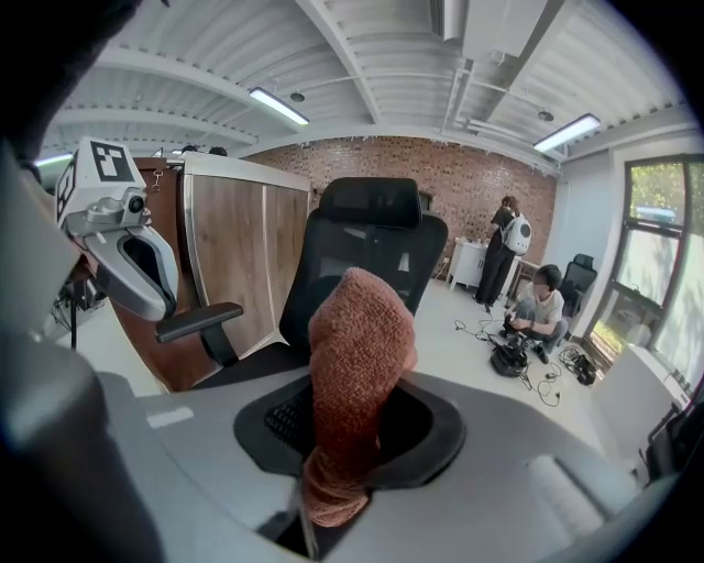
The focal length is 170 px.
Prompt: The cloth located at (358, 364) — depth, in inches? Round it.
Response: 3

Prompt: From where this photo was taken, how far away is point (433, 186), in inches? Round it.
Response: 97

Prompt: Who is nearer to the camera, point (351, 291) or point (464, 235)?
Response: point (351, 291)

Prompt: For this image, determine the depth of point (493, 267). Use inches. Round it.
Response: 73

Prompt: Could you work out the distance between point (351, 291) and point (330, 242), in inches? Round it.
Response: 21

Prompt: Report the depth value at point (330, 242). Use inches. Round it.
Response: 23

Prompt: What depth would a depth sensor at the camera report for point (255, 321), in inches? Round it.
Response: 32

